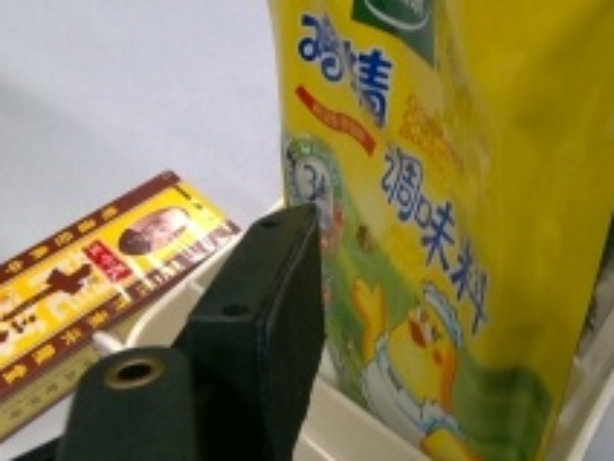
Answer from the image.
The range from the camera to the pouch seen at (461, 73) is 11.0 cm.
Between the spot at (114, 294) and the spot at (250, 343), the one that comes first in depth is the spot at (250, 343).
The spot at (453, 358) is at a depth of 14.9 cm.
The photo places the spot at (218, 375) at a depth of 7.4 cm.
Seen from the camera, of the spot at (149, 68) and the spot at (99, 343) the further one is the spot at (149, 68).
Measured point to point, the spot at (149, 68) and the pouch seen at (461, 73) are 34.1 cm apart.
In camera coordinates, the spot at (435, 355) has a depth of 15.6 cm.
